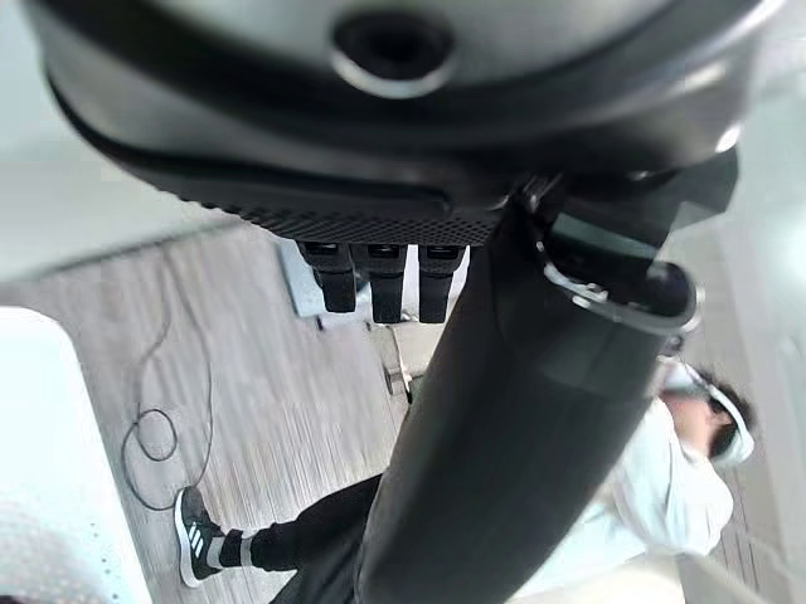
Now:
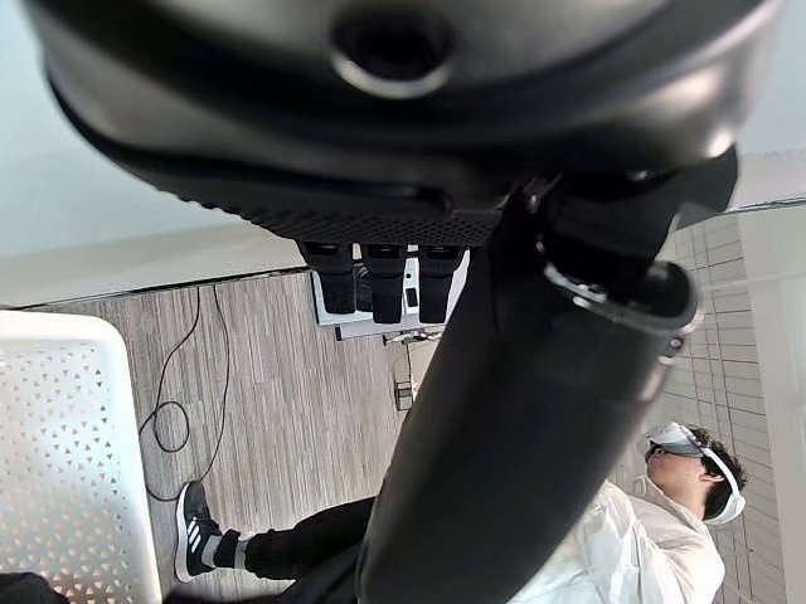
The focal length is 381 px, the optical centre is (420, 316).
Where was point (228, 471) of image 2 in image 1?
[223, 472]
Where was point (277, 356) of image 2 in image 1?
[260, 352]
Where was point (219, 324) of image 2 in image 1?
[193, 324]
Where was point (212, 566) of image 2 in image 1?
[219, 568]
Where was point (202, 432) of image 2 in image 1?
[190, 437]
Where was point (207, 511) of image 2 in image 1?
[206, 515]
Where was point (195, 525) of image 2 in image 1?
[196, 530]
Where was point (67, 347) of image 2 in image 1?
[10, 353]
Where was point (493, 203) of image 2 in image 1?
on the gripper
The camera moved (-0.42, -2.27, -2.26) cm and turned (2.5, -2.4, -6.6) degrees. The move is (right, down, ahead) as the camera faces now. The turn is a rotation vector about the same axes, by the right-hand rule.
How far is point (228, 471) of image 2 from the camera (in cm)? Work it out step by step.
In image 1: (223, 472)
Lens distortion: small
Corrected for the turn = (223, 472) rotated by (-2.5, 2.4, 6.6) degrees = (222, 465)
Parallax in x = 222 - 228 = -6 px, too small to triangulate
Depth: about 107.9 cm
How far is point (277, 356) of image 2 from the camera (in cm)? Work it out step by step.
In image 1: (260, 352)
Lens distortion: small
Corrected for the turn = (260, 352) rotated by (-2.5, 2.4, 6.6) degrees = (274, 351)
Parallax in y = 351 - 356 = -5 px, too small to triangulate
Depth: about 140.2 cm
